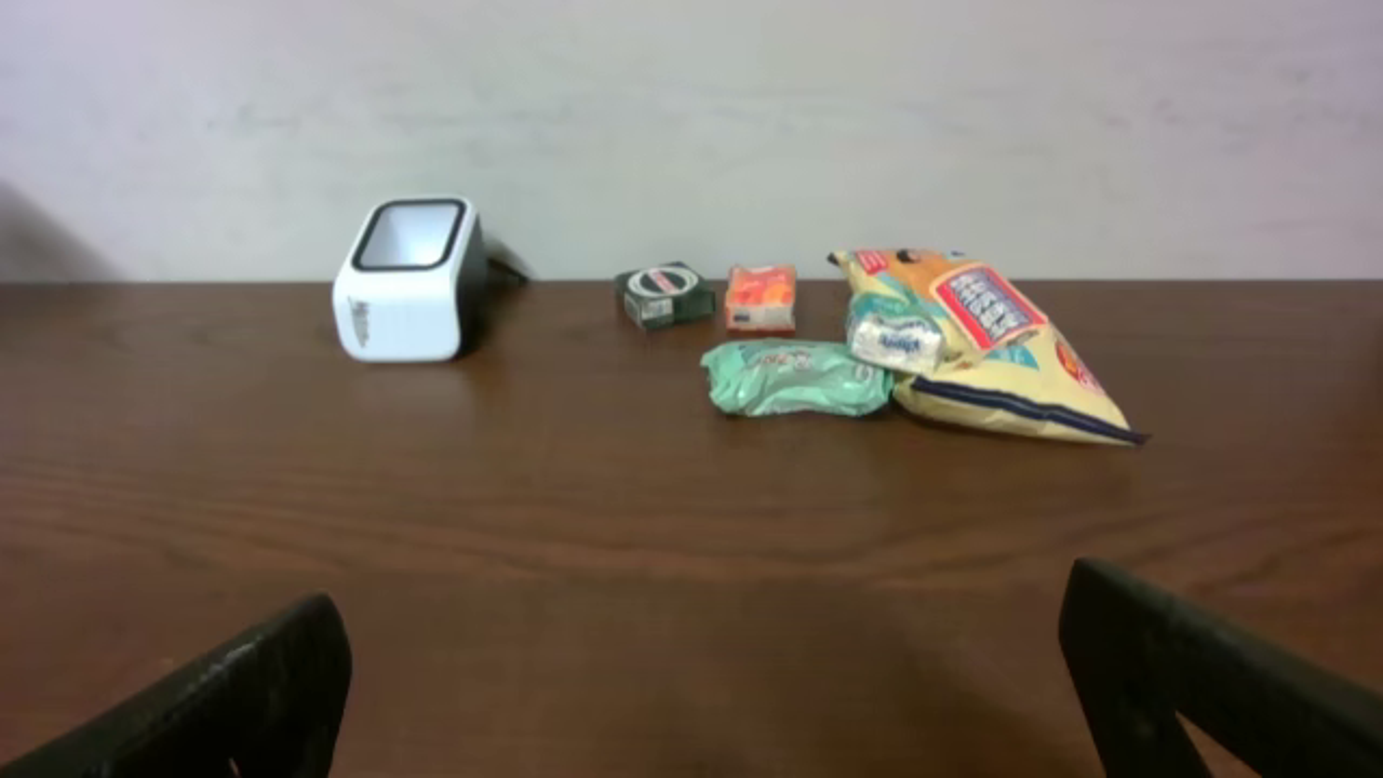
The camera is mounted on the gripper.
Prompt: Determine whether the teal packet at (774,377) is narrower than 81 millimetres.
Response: yes

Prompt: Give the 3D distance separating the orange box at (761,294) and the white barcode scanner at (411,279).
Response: Close to 241 millimetres.

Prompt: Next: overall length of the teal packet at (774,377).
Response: I'd say 105 millimetres.

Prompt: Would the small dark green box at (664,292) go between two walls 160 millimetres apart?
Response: yes

